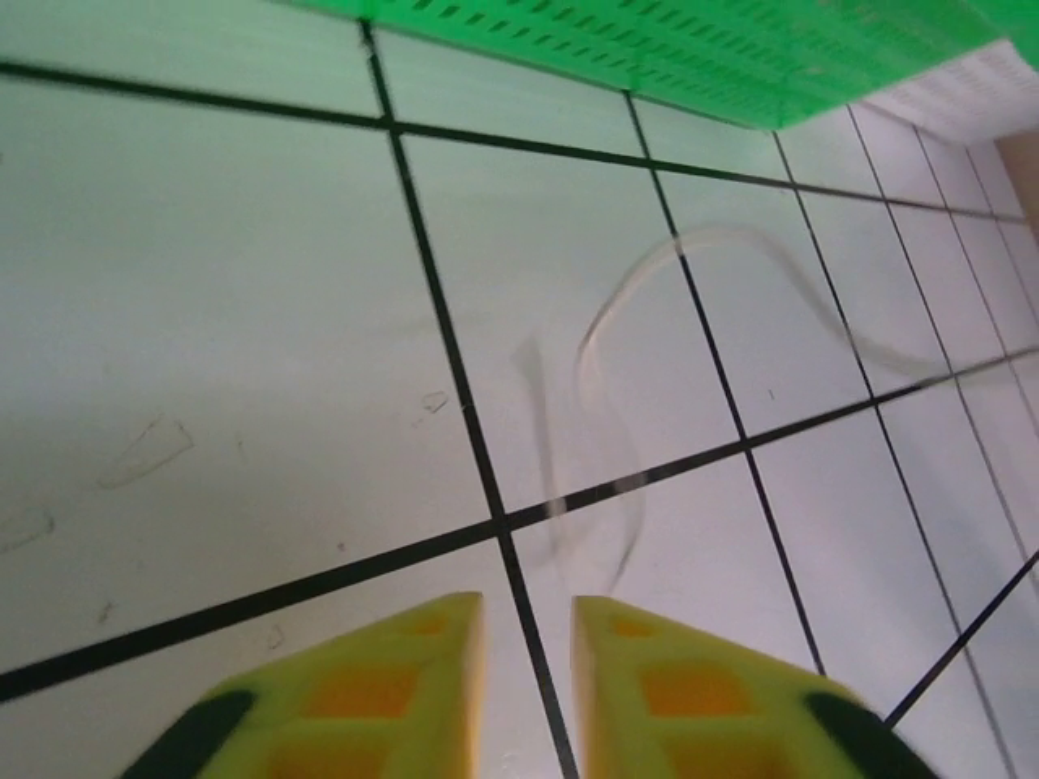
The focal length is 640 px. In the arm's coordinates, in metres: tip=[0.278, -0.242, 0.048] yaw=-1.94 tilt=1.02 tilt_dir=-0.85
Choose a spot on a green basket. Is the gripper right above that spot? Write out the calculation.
Green basket: pixel (755, 64)
Where the gripper would land: (403, 634)
Gap right in the picture ≈ 0.088 m
Gap up in the picture ≈ 0.170 m
Picture right, in the arm's axes = (cos(yaw), sin(yaw)) = (cos(-1.94), sin(-1.94)) = (-0.361, -0.933)
Picture up, in the arm's axes = (-sin(yaw), cos(yaw)) = (0.933, -0.361)
Move = gap right × picture right + gap up × picture up = 0.088 × (-0.361, -0.933) + 0.170 × (0.933, -0.361) = (0.127, -0.143) m
Target = tip + move = (0.278, -0.242) + (0.127, -0.143) = (0.405, -0.385) m
Length of the move = √(0.127² + (-0.143)²) = 0.191 m
Lined up (within 0.02 m)? 0.191 ≥ 0.02, so no
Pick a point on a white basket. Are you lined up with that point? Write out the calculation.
White basket: pixel (976, 98)
Where the gripper would land: (403, 634)
Gap right in the picture ≈ 0.318 m
Gap up in the picture ≈ 0.297 m
Picture right, in the arm's axes = (cos(yaw), sin(yaw)) = (cos(-1.94), sin(-1.94)) = (-0.361, -0.933)
Picture up, in the arm's axes = (-sin(yaw), cos(yaw)) = (0.933, -0.361)
Move = gap right × picture right + gap up × picture up = 0.318 × (-0.361, -0.933) + 0.297 × (0.933, -0.361) = (0.162, -0.404) m
Target = tip + move = (0.278, -0.242) + (0.162, -0.404) = (0.440, -0.646) m
Length of the move = √(0.162² + (-0.404)²) = 0.435 m
Lined up (within 0.02 m)? 0.435 ≥ 0.02, so no
